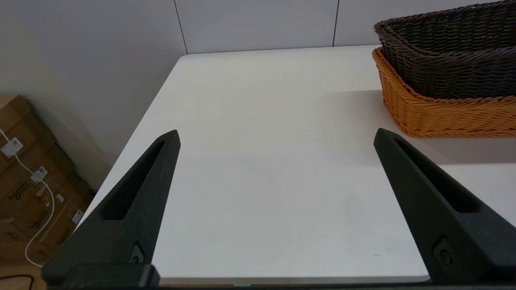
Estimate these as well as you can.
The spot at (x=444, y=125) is 1.6 in above the table.
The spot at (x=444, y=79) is 4.1 in above the table.
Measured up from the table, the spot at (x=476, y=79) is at 4.1 in.
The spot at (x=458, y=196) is 8.2 in above the table.
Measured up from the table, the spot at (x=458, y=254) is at 8.0 in.
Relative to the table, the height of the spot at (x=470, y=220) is 8.3 in.
